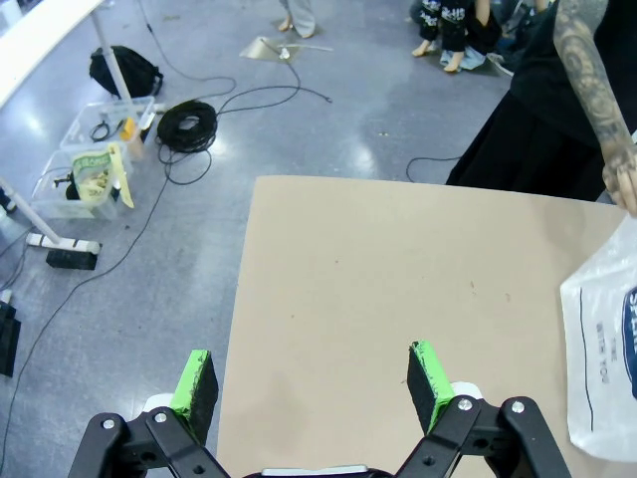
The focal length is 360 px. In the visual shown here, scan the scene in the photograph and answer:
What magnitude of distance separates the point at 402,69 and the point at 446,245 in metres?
2.147

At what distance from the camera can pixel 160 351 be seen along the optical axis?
4.745ft

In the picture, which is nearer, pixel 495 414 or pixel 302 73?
pixel 495 414

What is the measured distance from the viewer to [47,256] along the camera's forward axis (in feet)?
5.425

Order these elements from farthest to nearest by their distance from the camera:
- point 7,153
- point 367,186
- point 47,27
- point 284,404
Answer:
point 7,153 > point 47,27 > point 367,186 > point 284,404

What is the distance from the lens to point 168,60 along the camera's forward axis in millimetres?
2327

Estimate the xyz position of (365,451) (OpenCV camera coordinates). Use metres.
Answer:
(0.063, 0.235, 0.366)

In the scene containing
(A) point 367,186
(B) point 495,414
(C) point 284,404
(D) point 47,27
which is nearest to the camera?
(B) point 495,414

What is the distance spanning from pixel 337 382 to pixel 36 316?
75.25 inches

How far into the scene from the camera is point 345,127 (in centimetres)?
191.3

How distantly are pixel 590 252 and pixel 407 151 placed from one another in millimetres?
1437

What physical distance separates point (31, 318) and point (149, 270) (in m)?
0.811

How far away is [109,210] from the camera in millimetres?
1751

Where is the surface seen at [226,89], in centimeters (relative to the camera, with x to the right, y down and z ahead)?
(-53.9, -100.8, 211.9)

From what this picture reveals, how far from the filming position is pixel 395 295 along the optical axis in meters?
0.462

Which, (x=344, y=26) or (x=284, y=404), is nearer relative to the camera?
(x=284, y=404)

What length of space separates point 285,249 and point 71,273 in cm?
169.8

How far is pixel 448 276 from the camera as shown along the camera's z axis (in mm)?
474

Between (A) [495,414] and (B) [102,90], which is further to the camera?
(B) [102,90]

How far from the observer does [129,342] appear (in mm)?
1469

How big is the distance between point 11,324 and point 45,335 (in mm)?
280

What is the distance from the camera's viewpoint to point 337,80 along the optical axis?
2.127 m

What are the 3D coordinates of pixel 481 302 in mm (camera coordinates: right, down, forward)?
(234, 76, 455)
